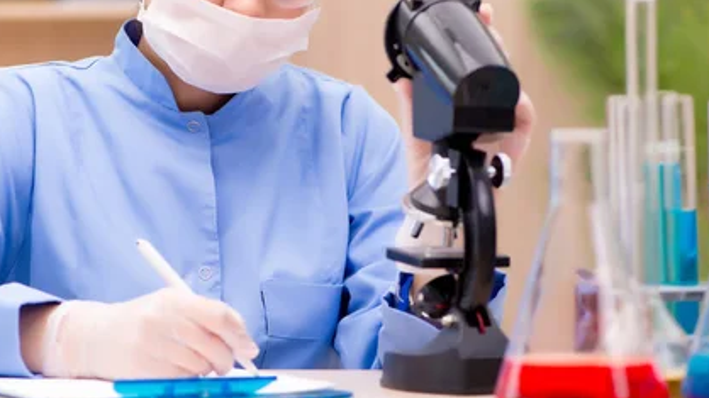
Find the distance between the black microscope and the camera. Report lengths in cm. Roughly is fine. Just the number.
158

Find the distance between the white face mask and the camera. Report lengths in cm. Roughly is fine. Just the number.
204

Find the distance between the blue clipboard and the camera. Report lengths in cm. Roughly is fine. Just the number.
151

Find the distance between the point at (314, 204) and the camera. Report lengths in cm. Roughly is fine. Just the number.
208

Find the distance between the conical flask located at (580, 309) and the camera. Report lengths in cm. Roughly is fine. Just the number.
136

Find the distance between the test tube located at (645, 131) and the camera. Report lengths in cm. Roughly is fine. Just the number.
155

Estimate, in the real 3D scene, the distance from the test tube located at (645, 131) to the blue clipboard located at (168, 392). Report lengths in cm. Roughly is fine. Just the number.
41

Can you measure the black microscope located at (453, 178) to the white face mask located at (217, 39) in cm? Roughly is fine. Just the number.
51

